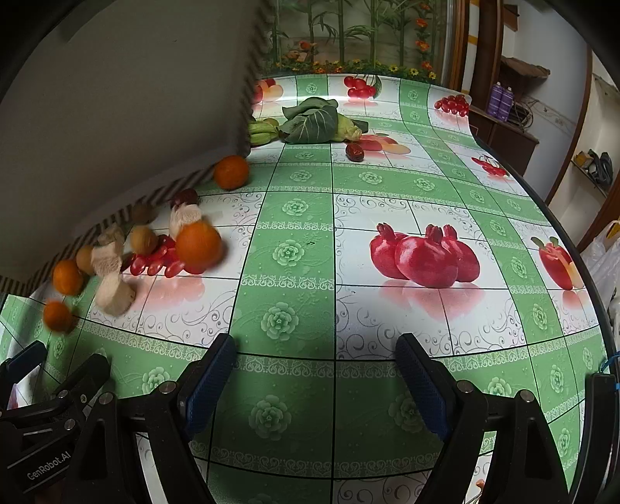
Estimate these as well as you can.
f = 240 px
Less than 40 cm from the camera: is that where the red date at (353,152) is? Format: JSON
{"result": true}

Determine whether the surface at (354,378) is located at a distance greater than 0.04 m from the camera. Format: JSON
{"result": true}

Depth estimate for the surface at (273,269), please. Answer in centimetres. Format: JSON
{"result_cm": 15.1}

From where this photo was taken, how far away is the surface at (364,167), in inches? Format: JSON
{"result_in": 9.2}

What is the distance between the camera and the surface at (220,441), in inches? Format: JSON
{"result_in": 3.5}

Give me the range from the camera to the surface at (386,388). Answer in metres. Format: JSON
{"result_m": 0.106}

